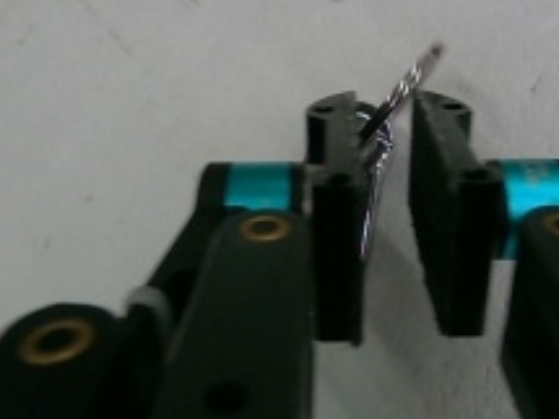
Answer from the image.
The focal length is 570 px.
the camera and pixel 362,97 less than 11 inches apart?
yes
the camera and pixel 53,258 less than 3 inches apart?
no
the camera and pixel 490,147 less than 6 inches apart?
yes
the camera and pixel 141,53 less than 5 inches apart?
no
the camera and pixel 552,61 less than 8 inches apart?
yes
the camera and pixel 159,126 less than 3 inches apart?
no
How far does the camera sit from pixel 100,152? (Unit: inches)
approximately 5.8 inches
